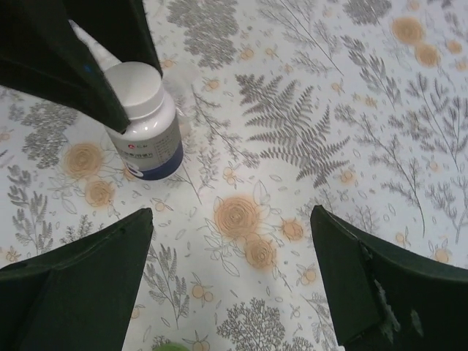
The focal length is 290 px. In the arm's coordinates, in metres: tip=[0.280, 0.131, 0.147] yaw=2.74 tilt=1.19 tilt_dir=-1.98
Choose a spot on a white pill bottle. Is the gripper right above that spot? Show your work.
White pill bottle: at (150, 149)
Spot straight below the gripper: (230, 242)
Error right in the picture ≈ -0.056 m
Error up in the picture ≈ 0.052 m
Picture right, in the arm's axes = (cos(yaw), sin(yaw)) = (cos(2.74), sin(2.74)) = (-0.920, 0.391)
Picture up, in the arm's axes = (-sin(yaw), cos(yaw)) = (-0.391, -0.920)
Move = error right * picture right + error up * picture up = -0.056 * (-0.920, 0.391) + 0.052 * (-0.391, -0.920) = (0.031, -0.070) m
Goal = tip + move = (0.280, 0.131) + (0.031, -0.070) = (0.311, 0.061) m
Distance to move = sqrt(0.031^2 + (-0.070)^2) = 0.077 m
Lined up (within 0.02 m)? 0.077 >= 0.02, so no
